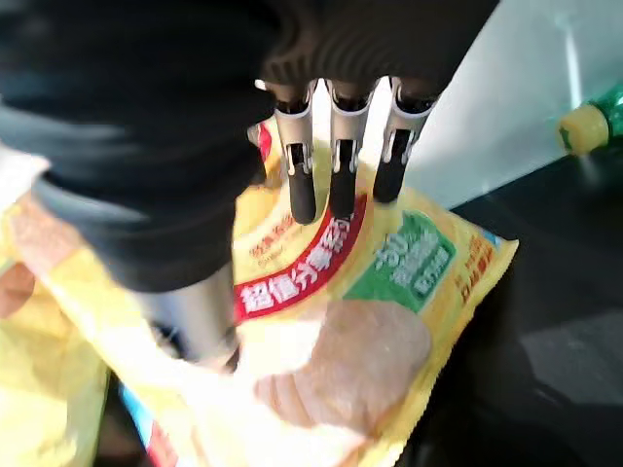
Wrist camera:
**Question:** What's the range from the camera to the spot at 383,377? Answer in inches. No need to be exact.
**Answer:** 6

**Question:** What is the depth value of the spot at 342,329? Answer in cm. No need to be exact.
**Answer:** 15

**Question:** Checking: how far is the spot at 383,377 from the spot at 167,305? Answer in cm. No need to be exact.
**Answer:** 11

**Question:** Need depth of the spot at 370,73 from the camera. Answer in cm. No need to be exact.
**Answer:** 8

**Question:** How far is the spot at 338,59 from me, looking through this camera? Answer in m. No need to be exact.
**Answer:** 0.07

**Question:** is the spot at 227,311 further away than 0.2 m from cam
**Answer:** No.

